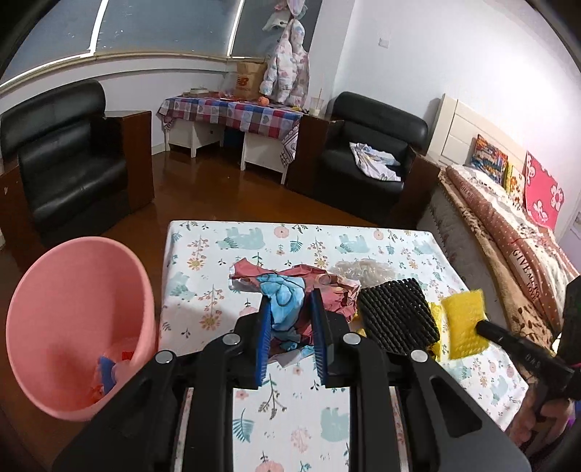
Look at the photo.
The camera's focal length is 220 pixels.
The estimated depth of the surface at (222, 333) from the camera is two hundred five millimetres.
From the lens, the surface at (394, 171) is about one thousand two hundred four millimetres away.
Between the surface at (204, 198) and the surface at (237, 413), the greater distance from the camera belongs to the surface at (204, 198).
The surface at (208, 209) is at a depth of one thousand one hundred ninety-seven millimetres.
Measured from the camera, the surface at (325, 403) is one hundred sixty-eight millimetres away.
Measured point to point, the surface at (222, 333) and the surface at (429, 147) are one thousand nine hundred ten millimetres apart.
